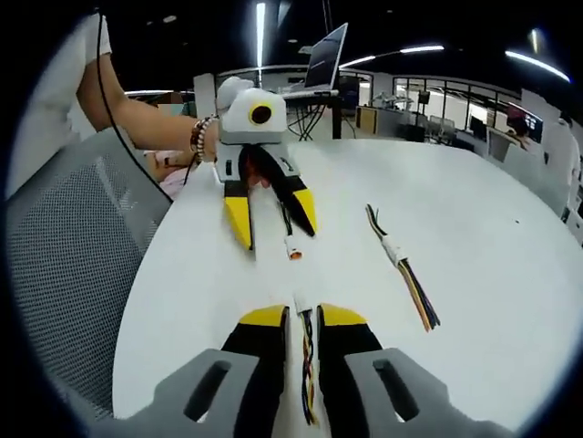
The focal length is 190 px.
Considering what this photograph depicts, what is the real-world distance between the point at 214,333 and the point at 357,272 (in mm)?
123

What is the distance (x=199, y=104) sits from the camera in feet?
15.079

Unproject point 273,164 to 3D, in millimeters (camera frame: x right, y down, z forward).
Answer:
(-29, -67, 219)

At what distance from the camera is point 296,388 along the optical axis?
0.268 ft

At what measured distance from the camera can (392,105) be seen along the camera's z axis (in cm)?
407.1

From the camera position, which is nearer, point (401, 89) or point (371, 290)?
point (371, 290)

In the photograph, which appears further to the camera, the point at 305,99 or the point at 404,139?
the point at 404,139

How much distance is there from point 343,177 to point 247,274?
0.227 meters

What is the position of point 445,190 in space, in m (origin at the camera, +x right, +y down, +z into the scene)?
(0.269, -0.058, 0.274)

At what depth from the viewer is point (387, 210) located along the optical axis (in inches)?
8.91

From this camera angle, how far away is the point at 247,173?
0.237 metres

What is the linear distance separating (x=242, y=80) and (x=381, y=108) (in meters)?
5.115

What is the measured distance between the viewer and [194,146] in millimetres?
239

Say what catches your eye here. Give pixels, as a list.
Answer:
- laptop (328, 55)
- twisted cable (307, 365)
- grey mesh chair (64, 274)

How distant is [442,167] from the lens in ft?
1.245

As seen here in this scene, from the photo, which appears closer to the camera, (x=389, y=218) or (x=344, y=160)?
(x=389, y=218)

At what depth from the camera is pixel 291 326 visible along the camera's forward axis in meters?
0.118

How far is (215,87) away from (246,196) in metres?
6.567
